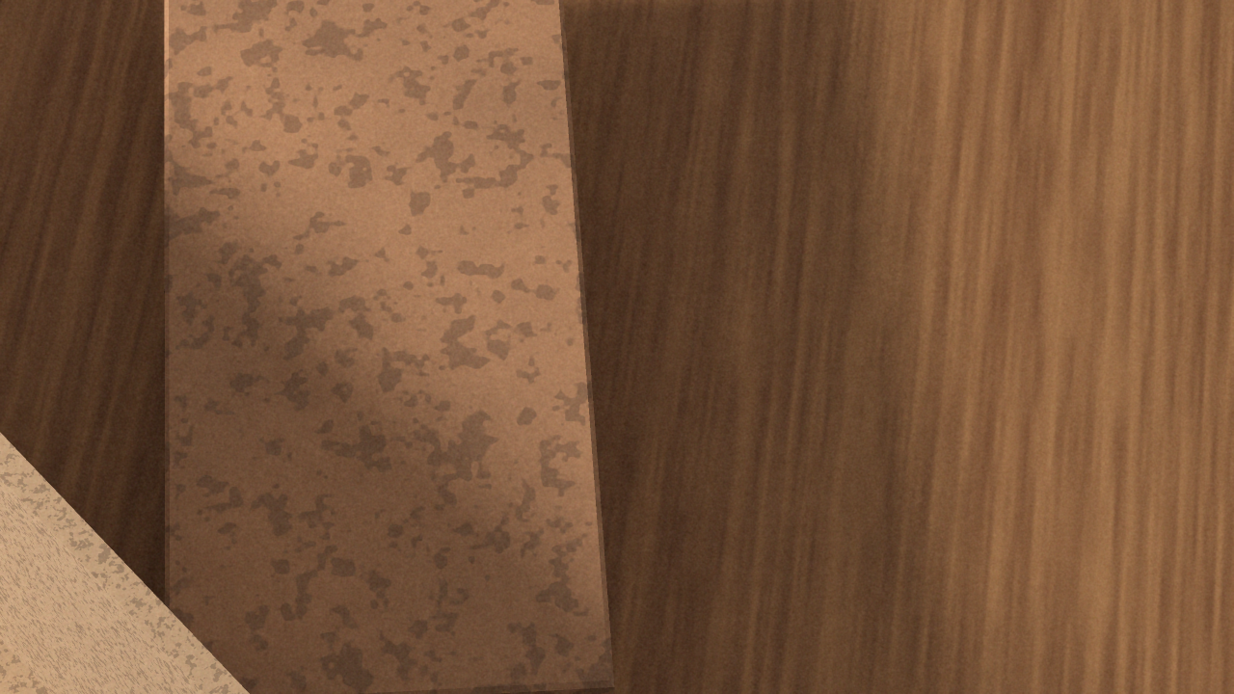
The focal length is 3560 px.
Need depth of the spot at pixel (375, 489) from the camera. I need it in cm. about 54.6 cm
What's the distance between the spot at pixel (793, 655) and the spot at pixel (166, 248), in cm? about 12.0 cm
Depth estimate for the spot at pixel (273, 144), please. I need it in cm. about 58.0 cm
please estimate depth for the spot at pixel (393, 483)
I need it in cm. about 54.7 cm
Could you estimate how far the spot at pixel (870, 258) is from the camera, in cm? about 60.6 cm
